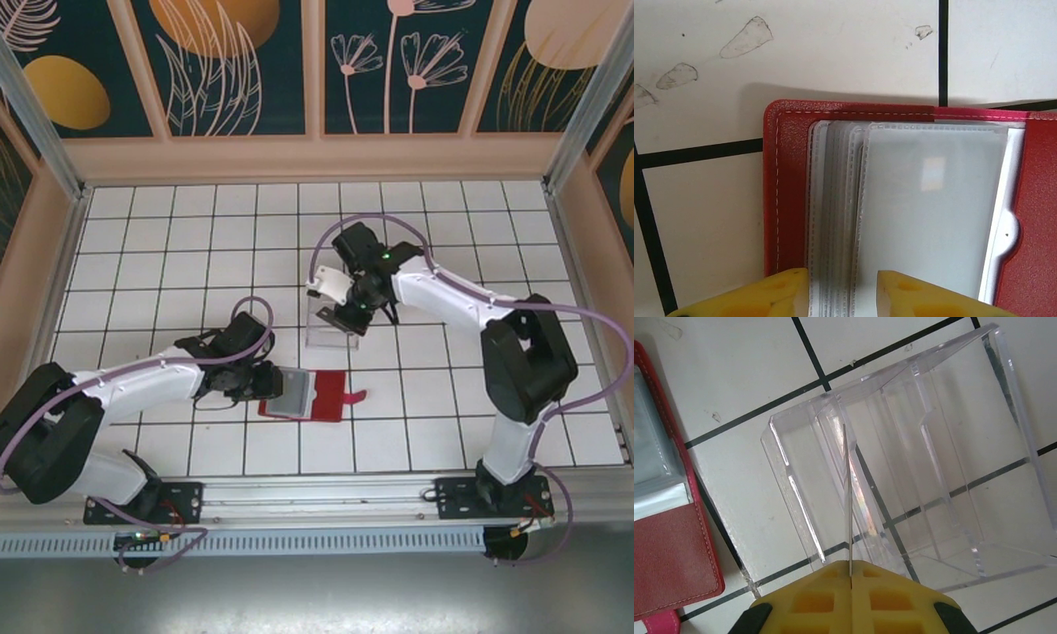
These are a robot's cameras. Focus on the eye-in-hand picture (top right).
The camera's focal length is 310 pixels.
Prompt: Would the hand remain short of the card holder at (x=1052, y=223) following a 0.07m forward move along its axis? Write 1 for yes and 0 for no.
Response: 0

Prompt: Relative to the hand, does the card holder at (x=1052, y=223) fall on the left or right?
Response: right

